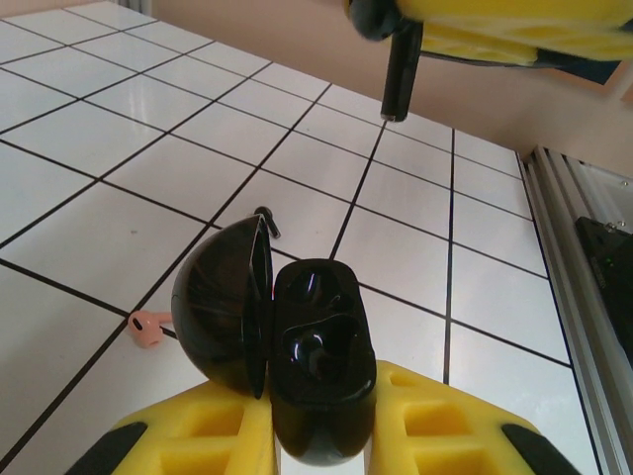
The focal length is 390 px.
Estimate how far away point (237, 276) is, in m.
0.070
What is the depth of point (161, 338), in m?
0.227
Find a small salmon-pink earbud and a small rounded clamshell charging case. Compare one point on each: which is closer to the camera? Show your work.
Small salmon-pink earbud: pixel (148, 327), depth ≈ 22.2 cm
Small rounded clamshell charging case: pixel (318, 366), depth ≈ 7.7 cm
Depths: 7.7 < 22.2
Closer: small rounded clamshell charging case
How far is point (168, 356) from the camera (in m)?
0.223
